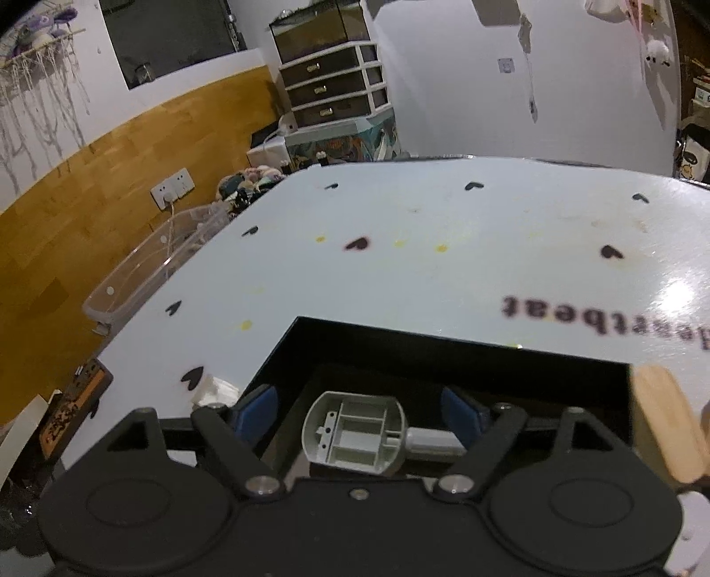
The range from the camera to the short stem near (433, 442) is 17.1 cm.
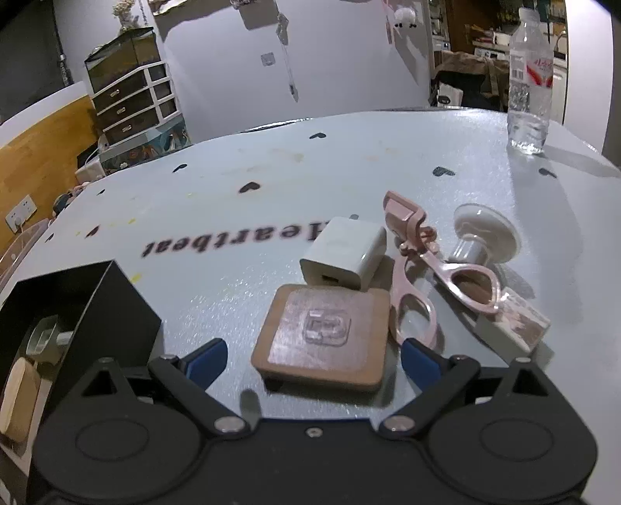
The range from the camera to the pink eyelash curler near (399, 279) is 18.5 cm.
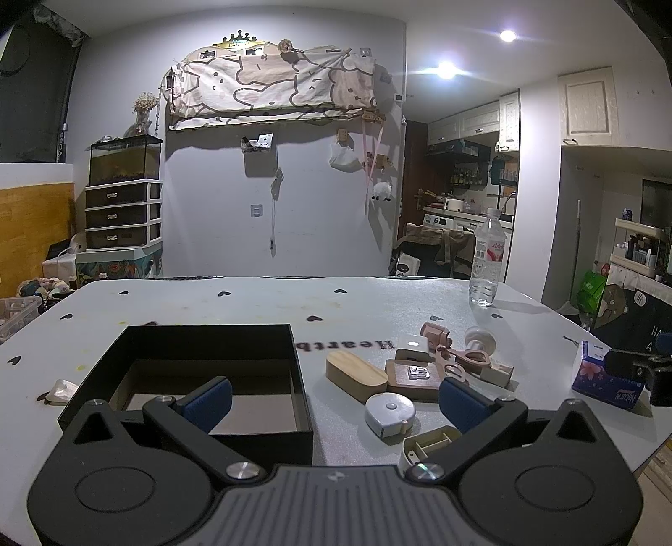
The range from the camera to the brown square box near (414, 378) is 35.4 cm.
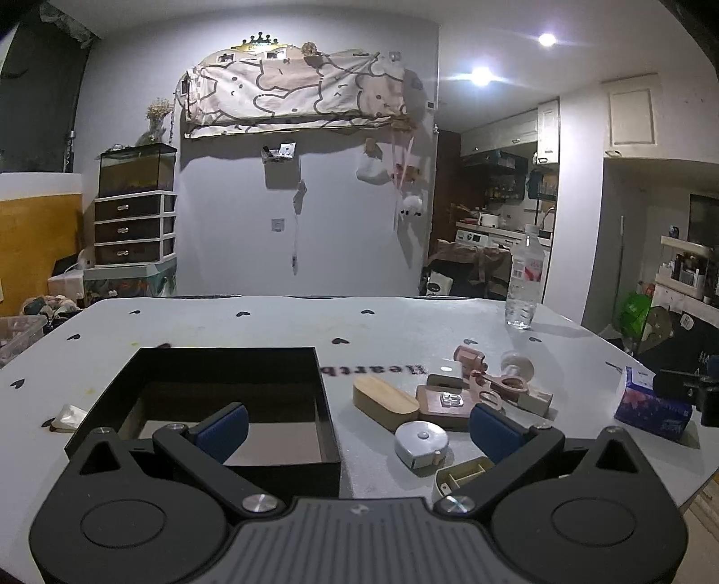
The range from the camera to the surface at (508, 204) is 311.1 cm.
